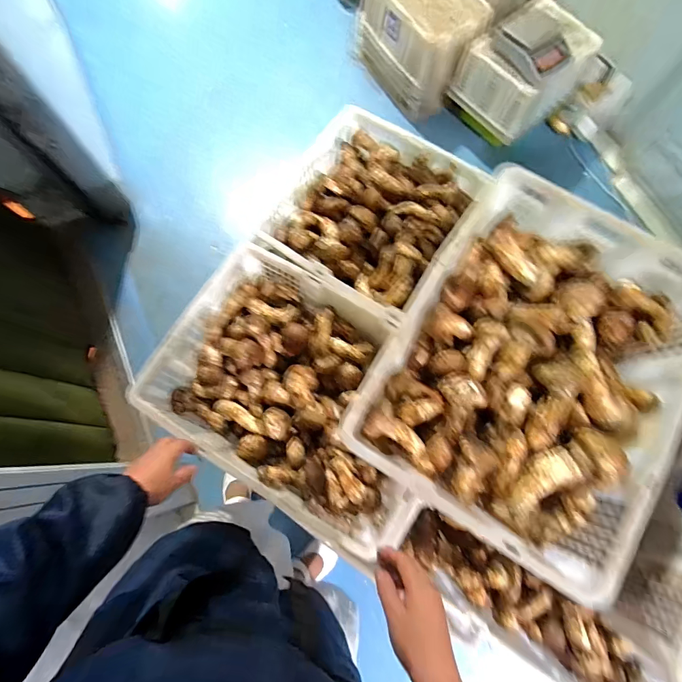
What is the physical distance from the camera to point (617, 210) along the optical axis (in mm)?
1484

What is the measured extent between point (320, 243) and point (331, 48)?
1564 mm

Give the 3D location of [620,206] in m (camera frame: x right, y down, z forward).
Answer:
(1.081, -0.519, 1.478)

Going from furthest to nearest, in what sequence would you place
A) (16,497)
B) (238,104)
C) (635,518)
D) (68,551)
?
(238,104), (16,497), (635,518), (68,551)

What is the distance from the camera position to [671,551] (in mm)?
506

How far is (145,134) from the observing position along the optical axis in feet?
5.13

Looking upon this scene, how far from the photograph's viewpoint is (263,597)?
1.642 ft

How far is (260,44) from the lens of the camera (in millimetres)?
1817

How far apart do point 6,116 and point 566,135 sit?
192.3cm

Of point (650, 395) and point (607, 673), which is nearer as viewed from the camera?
point (650, 395)

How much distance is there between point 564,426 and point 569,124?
5.275 ft

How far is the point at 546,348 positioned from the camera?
500 millimetres

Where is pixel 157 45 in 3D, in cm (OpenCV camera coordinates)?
(-85.8, -138.0, 177.2)

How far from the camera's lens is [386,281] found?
2.411 feet

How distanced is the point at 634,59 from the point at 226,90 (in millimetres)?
1625

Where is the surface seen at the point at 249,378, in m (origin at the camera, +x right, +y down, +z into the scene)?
(-0.161, 0.067, 0.671)

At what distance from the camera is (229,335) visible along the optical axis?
704mm

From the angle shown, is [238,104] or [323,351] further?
[238,104]

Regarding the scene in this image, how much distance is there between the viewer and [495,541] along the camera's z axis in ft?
1.39

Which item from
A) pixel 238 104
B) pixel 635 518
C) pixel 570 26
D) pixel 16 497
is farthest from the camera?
pixel 238 104

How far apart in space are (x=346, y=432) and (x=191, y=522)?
1.365 feet

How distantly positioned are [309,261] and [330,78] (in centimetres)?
146.9

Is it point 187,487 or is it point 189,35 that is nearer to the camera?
point 187,487
